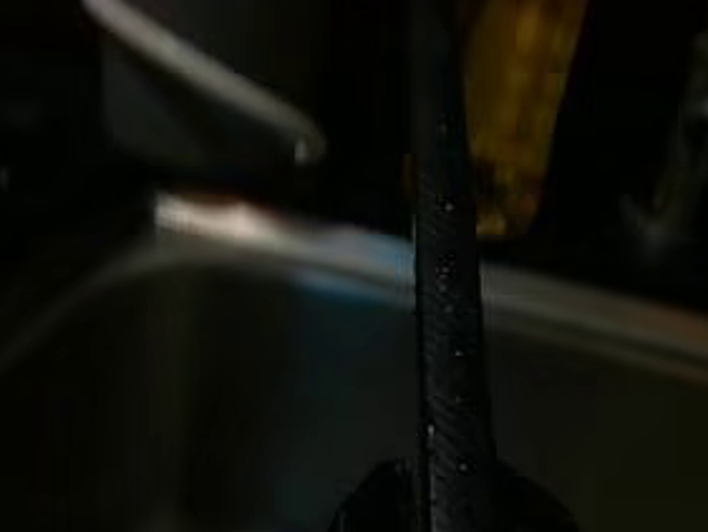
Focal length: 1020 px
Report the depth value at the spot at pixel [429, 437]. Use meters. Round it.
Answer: 0.08 m.
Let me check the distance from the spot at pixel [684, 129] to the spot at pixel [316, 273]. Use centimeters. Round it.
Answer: 18 cm.
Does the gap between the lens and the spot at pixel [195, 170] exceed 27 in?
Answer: Nope.
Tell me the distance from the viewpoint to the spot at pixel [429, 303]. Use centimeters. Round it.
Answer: 9 cm.
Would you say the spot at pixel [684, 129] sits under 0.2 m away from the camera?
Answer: Nope.
